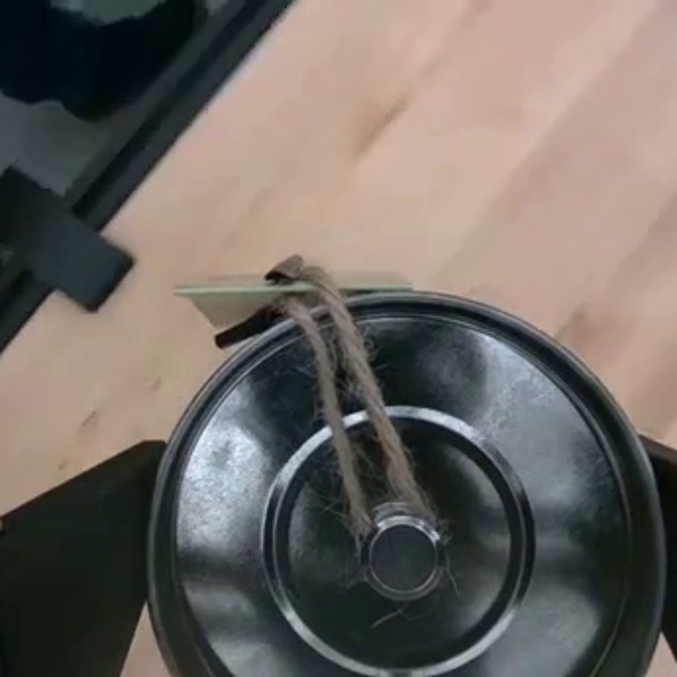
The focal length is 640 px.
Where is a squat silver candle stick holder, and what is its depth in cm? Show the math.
Location: (405, 520)
Endpoints: (157, 482), (654, 482)
Apparent size = 654 − 157 = 497 px
Physical size ≈ 7.1 cm
Distance from the camera = focal length × physical size ÷ apparent size = 640 × 7.1 ÷ 497 = 9.1 cm
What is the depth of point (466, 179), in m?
0.23
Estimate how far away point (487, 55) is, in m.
0.23
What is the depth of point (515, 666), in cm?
9.1
